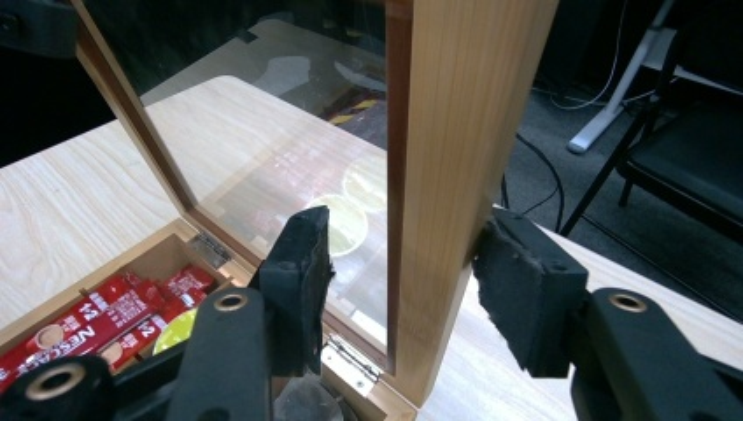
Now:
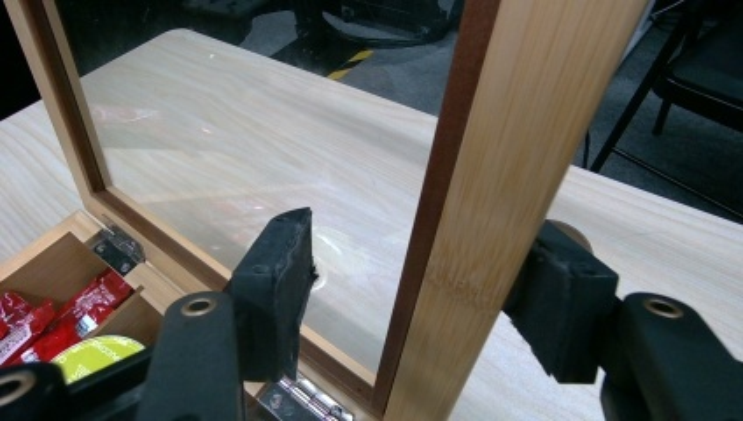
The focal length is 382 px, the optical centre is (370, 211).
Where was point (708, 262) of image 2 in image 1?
hidden
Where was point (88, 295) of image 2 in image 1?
[180, 281]
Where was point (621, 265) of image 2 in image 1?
hidden
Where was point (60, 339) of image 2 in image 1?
[170, 310]
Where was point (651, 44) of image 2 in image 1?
[620, 126]
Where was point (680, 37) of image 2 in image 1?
[638, 129]
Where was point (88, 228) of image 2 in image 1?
[187, 232]
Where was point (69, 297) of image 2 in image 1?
[164, 281]
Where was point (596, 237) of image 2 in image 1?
hidden
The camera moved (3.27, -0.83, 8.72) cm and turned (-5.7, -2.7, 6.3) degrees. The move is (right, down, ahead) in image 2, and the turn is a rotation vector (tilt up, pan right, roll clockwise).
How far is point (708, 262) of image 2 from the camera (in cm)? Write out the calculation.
Same point in image 1: hidden, so can't triangulate
Estimated depth ≈ 24.9 cm
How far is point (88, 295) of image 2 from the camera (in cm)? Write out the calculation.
Same point in image 1: (180, 281)
Lens distortion: small
With the camera's turn undone = (180, 281) rotated by (5.7, 2.7, -6.3) degrees = (211, 260)
Disparity in x = 211 - 88 = 123 px
Pixels from centre = 211 - 370 = -159 px
Depth = (focal length * move right - pixels from centre * move ahead) / disparity = (382 * 3.27 - (-159) * 8.72) / 123 = (1249.14 - (-1386.48)) / 123 = 2635.62 / 123 = 21.4 cm
